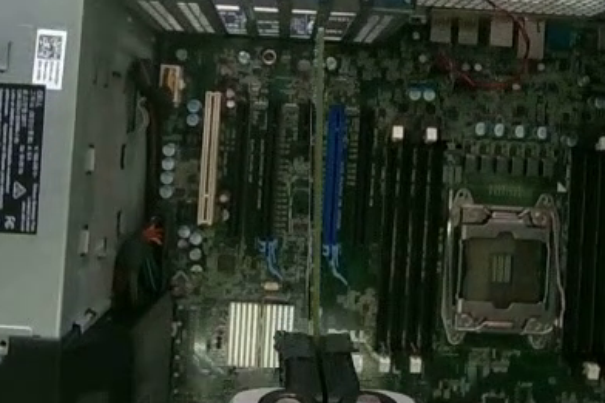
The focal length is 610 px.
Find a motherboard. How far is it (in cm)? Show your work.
Location: (394, 193)
Opposite edges: (166, 222), (596, 234)
Apparent span = sqrt((596 - 166)^2 + (234 - 222)^2) = 430 px
True span ≈ 28.5 cm
Depth = focal length * true span / apparent span = 610 * 28.5 / 430 = 40.4 cm
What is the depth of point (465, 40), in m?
0.391
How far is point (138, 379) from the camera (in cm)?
29.8
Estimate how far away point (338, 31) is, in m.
0.366
